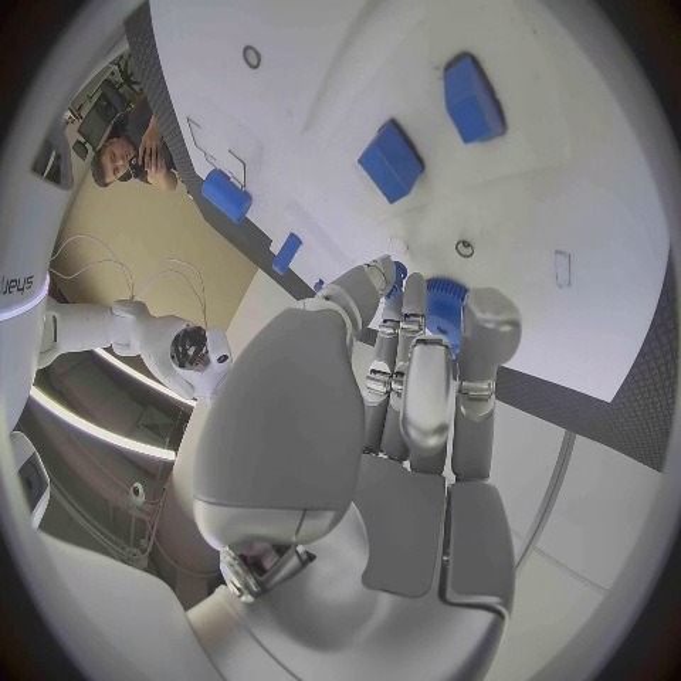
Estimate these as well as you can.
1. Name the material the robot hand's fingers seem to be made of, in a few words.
Metal, perhaps with plastic parts
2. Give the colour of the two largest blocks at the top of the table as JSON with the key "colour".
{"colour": "blue"}
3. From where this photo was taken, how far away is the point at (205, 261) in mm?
1573
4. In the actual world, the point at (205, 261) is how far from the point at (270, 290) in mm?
781
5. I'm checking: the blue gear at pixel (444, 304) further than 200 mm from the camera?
no
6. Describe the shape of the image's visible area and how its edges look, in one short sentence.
The view is a round fisheye image with dark, blurred edges.
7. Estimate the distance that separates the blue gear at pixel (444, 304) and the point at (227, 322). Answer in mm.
2627
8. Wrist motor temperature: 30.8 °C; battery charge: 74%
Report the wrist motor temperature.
30.8 °C
